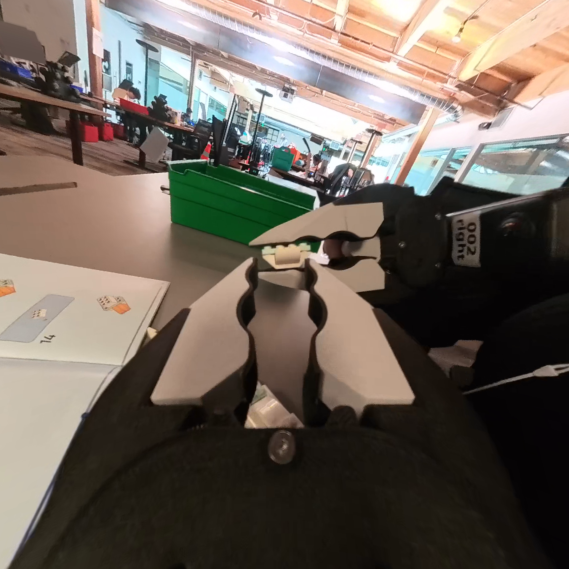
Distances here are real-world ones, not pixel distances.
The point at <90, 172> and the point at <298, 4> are 250 inches apart.
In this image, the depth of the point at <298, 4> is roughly 175 inches.
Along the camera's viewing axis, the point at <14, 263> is 9 inches out.
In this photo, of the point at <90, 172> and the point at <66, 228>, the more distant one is the point at <90, 172>.
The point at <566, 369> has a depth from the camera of 7 inches.
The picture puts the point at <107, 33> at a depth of 191 inches.
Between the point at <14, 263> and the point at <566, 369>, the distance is 19 inches.
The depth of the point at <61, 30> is 174 inches.
